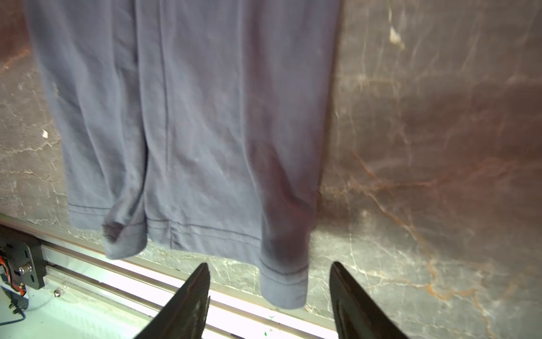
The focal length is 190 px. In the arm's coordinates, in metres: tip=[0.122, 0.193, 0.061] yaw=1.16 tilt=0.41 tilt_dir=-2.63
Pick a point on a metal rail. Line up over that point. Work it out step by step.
Metal rail: pixel (147, 279)
Going straight down, the gripper lands at: (278, 243)
Error right in the picture ≈ -0.148 m
Error up in the picture ≈ -0.084 m
Picture right, in the arm's axes = (cos(yaw), sin(yaw)) = (cos(1.16), sin(1.16)) = (0.399, 0.917)
Picture up, in the arm's axes = (-sin(yaw), cos(yaw)) = (-0.917, 0.399)
Move = error right × picture right + error up × picture up = -0.148 × (0.399, 0.917) + (-0.084) × (-0.917, 0.399) = (0.018, -0.169) m
Target = tip + move = (0.122, 0.193) + (0.018, -0.169) = (0.140, 0.024) m
Length of the move = √(0.018² + (-0.169)²) = 0.170 m
Lined up already (within 0.02 m)? 0.170 ≥ 0.02, so no
